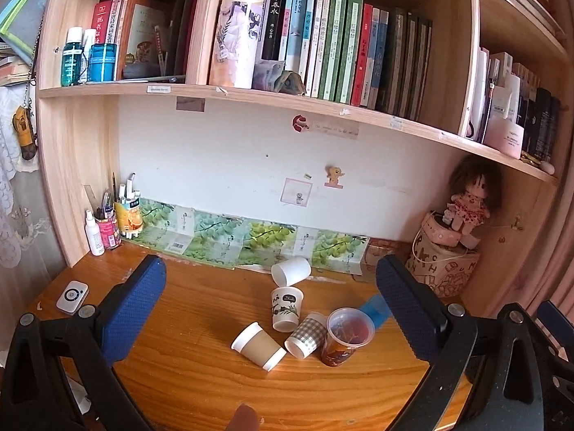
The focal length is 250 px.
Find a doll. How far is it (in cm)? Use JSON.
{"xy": [475, 181], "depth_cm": 50.7}
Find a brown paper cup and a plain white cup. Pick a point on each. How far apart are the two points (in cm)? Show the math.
Brown paper cup: at (252, 341), depth: about 38.5 cm
Plain white cup: at (287, 273), depth: about 58.7 cm
Offset across the image: about 9.6 cm
Depth offset = 58.7 - 38.5 = 20.2 cm
Total distance = sqrt(offset across the image^2 + depth offset^2) = sqrt(9.6^2 + 20.2^2) = 22.4 cm
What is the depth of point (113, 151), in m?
0.654
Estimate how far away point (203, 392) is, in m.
0.313
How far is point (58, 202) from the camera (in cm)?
45.1
